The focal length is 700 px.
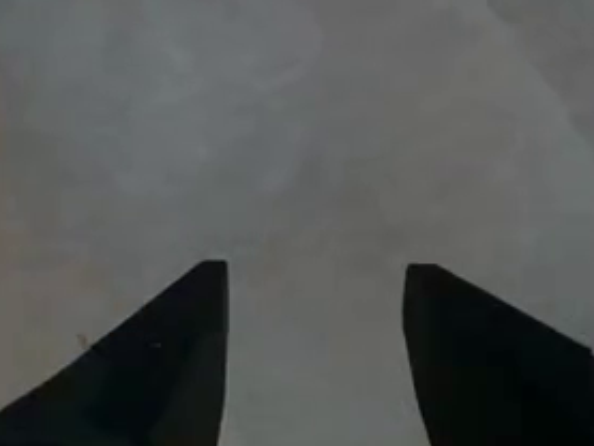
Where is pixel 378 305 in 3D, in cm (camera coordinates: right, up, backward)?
(2.3, -2.3, -20.3)

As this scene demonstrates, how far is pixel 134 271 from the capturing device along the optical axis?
203 mm

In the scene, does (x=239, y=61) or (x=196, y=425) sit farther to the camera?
(x=239, y=61)

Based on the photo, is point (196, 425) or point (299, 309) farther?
point (299, 309)

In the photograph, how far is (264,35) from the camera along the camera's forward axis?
19.8 cm

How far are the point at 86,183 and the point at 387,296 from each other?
9.3cm

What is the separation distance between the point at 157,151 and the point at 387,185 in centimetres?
6.7

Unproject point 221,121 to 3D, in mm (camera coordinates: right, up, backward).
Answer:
(-22, 30, -200)

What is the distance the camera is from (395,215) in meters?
0.20

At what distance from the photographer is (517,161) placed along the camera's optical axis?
0.20 metres

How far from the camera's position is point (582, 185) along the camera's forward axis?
0.659ft

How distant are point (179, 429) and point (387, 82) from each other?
0.489 feet

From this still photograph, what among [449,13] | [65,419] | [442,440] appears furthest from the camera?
[449,13]

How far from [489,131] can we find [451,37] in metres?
0.03

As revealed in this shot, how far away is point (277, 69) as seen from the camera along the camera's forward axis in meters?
0.20

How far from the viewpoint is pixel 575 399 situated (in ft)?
0.22

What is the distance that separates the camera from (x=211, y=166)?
0.20 m

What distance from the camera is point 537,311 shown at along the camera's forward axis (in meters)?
0.20

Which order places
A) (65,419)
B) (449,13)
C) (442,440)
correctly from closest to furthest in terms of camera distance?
(65,419) → (442,440) → (449,13)

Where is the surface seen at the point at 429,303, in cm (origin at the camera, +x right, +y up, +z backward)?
(1.7, -1.0, -9.2)

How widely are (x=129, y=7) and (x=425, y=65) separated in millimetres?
87

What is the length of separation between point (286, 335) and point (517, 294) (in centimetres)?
6.7
